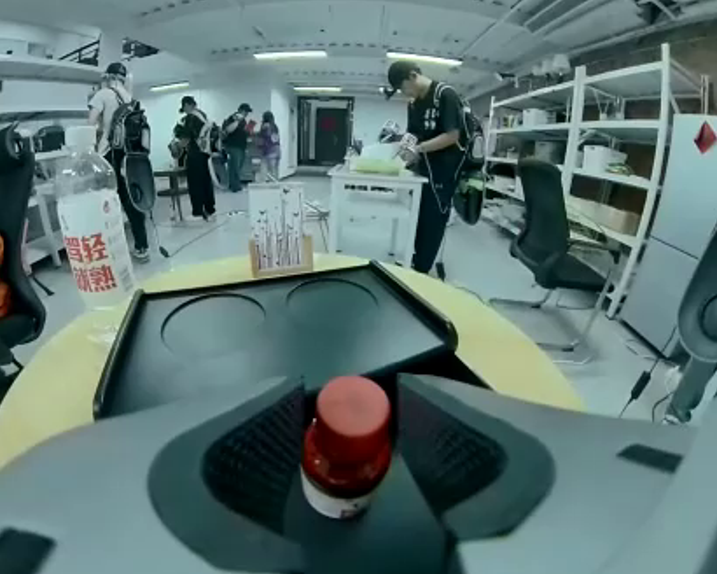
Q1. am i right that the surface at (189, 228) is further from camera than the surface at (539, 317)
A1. yes

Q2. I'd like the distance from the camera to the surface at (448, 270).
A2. 2.29 m

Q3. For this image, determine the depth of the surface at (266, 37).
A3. 3.10 m

